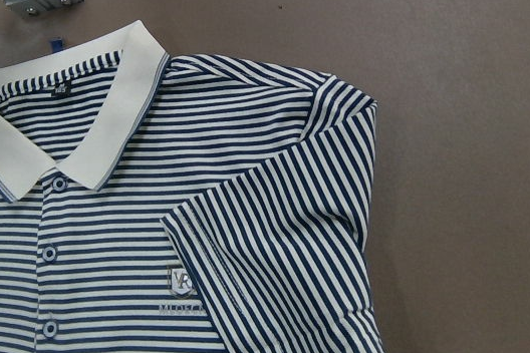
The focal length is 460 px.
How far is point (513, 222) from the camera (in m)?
0.253
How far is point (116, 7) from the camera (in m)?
0.377
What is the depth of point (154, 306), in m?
0.298
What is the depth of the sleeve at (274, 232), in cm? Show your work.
Actual size ≈ 11.9 cm
Opposite edges: (171, 239), (366, 227)
Size in the image = √((366 - 171)² + (239 - 227)²) = 195 px
Distance from the camera = focal length × actual size / size in the image = 460 × 11.9 / 195 = 28.1 cm
